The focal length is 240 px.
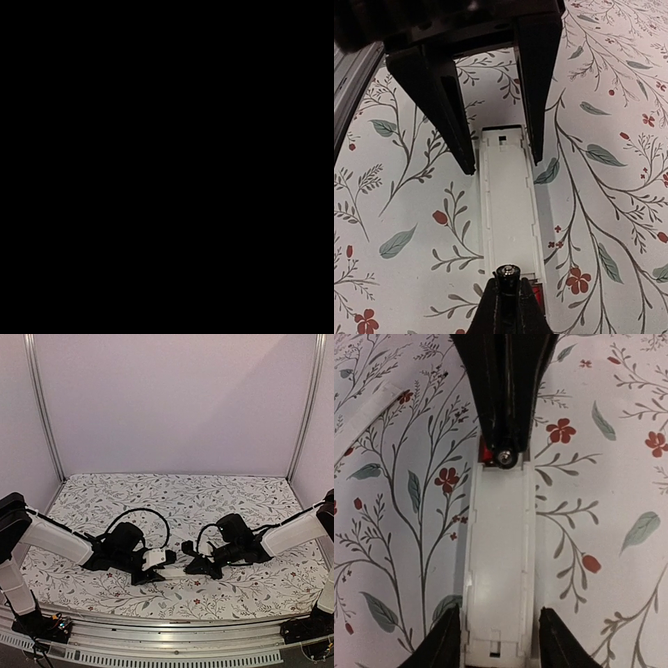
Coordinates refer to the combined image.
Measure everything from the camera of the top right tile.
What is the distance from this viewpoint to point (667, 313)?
0.10 meters

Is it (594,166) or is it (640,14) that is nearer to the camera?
(594,166)

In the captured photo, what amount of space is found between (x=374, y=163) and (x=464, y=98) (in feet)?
0.30

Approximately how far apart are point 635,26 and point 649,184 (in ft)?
0.86

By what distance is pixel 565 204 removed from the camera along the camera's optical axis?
144 mm

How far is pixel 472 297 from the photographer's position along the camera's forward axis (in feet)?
0.39

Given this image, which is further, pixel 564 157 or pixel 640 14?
pixel 640 14

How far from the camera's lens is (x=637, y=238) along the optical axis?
130 mm

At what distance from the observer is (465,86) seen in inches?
7.86

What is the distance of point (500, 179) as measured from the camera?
13.4 centimetres

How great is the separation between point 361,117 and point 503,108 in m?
0.13

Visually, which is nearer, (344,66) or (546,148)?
(546,148)

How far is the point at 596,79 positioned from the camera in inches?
7.93

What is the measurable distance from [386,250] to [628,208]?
0.521 feet

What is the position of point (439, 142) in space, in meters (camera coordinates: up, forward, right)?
(0.018, 0.171, -0.045)

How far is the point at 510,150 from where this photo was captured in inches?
5.68

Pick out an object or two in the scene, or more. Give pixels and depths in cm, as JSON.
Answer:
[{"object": "remote", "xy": [508, 202], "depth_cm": 12.5}, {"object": "black battery", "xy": [507, 273], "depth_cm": 9.1}]

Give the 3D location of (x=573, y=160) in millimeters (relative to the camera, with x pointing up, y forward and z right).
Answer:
(5, 160, 50)
